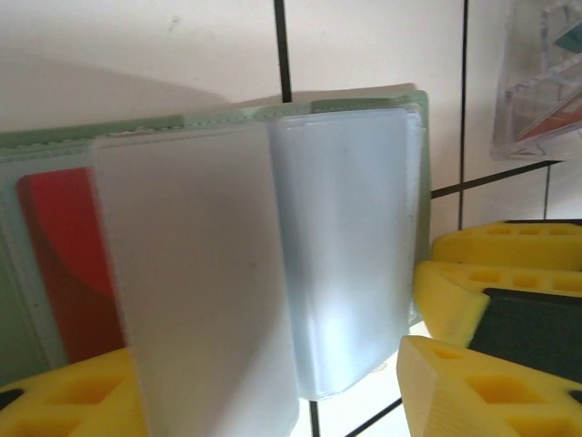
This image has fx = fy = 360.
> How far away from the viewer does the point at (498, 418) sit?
Somewhere near 56 mm.
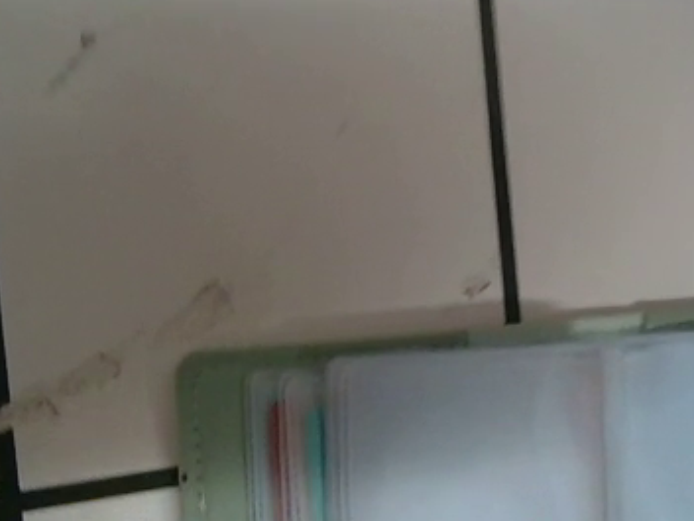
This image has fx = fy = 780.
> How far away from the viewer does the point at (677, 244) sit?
Somewhere near 175 mm.
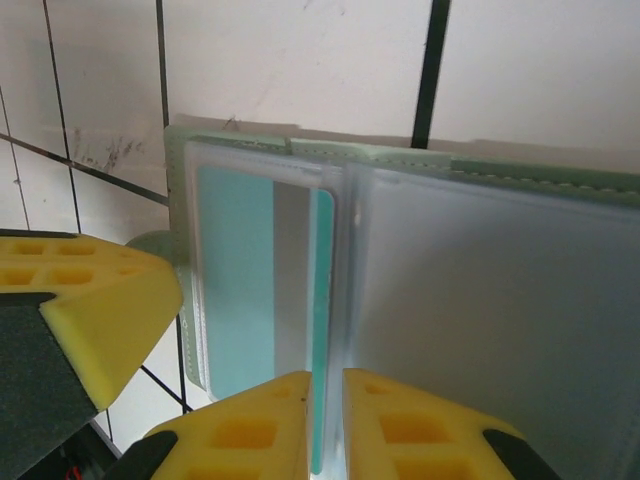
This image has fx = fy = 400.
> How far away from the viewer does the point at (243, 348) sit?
Somewhere near 133 mm.
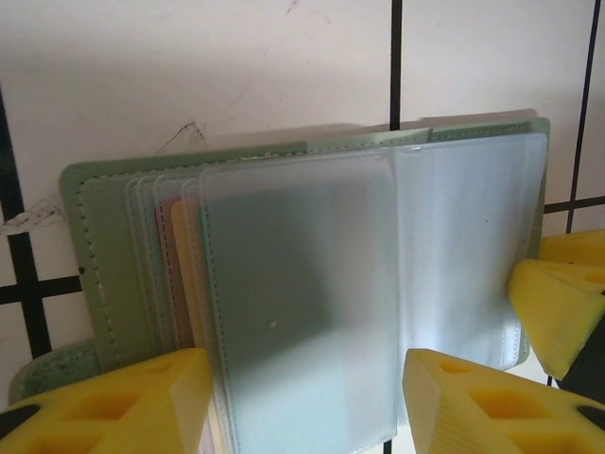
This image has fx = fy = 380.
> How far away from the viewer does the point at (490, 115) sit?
Somewhere near 132 mm.
